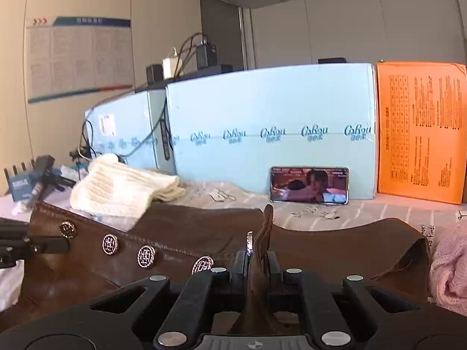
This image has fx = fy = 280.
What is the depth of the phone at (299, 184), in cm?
58.2
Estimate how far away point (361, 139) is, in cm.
51.1
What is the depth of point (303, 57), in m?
3.857
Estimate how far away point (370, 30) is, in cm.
327.2
